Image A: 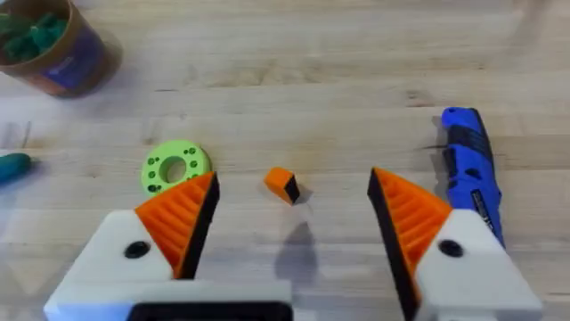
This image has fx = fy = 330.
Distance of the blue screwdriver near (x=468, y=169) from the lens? 37.0 cm.
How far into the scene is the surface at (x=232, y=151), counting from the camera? 45.1 cm.
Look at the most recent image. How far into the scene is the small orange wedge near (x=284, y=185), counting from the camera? 33.2 cm.
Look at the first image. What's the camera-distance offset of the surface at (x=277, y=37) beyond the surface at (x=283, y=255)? 11.2 cm.
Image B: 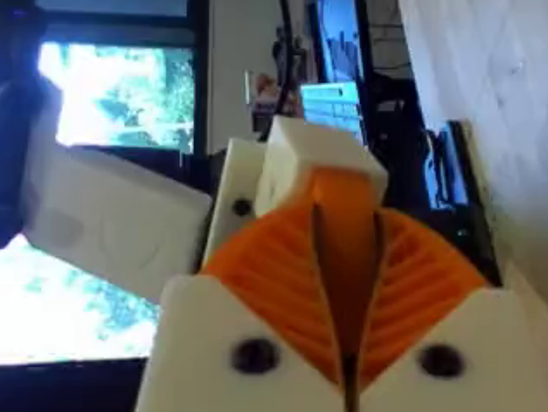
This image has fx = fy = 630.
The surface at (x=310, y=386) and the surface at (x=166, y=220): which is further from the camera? The surface at (x=166, y=220).
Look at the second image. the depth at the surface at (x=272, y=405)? 12.5 cm.
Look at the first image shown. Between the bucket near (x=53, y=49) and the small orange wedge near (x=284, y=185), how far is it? 35.7 cm.
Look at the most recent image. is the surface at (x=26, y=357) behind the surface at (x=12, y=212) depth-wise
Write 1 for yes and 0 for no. 1
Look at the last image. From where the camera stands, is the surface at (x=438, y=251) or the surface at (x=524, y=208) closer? The surface at (x=438, y=251).
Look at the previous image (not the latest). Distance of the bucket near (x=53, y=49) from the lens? 42.2 cm.
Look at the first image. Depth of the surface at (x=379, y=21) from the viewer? 49.5 cm.
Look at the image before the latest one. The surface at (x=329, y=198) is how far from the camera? 41.3 cm.
